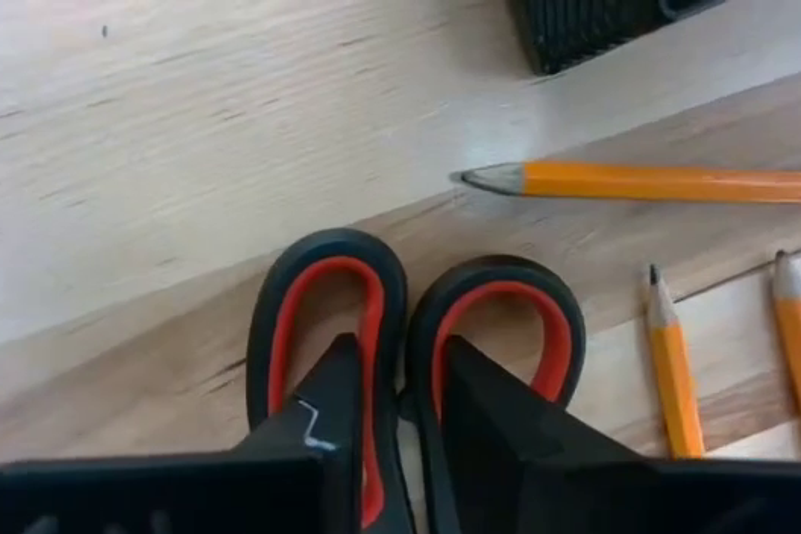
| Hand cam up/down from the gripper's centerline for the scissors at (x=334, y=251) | Up |
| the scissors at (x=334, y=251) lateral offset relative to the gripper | Left by 1.7 centimetres |
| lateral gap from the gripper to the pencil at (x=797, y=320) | Right by 8.2 centimetres |
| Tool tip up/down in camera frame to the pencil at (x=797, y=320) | Up |
